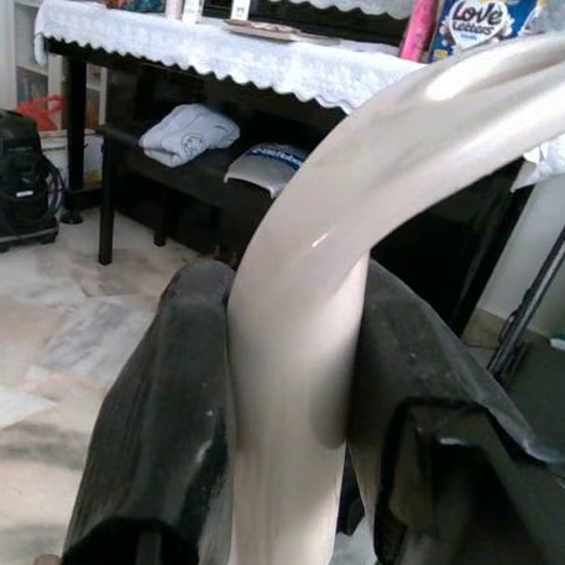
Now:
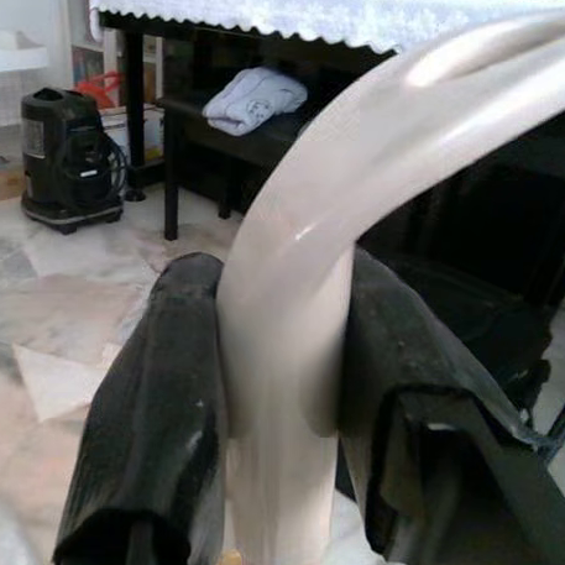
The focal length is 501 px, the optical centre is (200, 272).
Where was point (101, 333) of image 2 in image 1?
[26, 354]
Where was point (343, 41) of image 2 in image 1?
[271, 87]
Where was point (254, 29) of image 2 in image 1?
[191, 68]
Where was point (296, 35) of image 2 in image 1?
[229, 77]
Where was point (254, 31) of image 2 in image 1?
[191, 70]
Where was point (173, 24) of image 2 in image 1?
[116, 56]
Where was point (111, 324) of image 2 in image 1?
[38, 345]
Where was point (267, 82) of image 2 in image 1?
[202, 118]
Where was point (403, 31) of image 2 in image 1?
[323, 83]
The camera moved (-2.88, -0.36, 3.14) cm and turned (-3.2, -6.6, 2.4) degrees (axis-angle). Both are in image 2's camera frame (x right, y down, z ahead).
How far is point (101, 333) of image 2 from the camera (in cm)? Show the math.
In image 1: (26, 354)
Lens distortion: small
Corrected for the turn = (26, 354) rotated by (3.2, 6.6, -2.4) degrees = (92, 329)
Shift in x = 92 - 101 = -9 px, too small to triangulate
Depth ≈ 119.9 cm
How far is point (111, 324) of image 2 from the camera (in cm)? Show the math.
In image 1: (38, 345)
Lens distortion: small
Corrected for the turn = (38, 345) rotated by (3.2, 6.6, -2.4) degrees = (103, 320)
Shift in x = 103 - 111 = -8 px, too small to triangulate
Depth ≈ 122.7 cm
